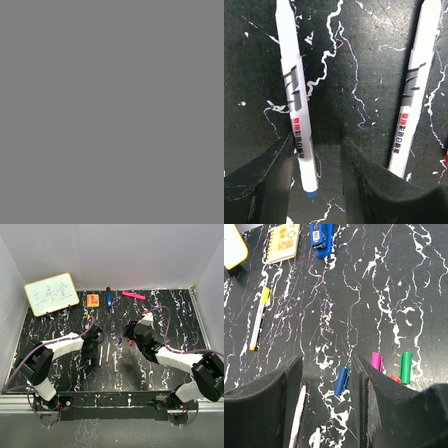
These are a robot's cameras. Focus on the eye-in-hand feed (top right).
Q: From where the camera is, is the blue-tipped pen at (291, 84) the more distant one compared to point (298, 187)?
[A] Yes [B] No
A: [B] No
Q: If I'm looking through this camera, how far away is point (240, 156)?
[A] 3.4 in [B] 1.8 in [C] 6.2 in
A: [C] 6.2 in
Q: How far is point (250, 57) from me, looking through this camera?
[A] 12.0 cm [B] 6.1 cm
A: [A] 12.0 cm
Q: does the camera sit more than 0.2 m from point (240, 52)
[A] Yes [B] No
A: [B] No
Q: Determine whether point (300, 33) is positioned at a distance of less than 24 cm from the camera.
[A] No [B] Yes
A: [B] Yes
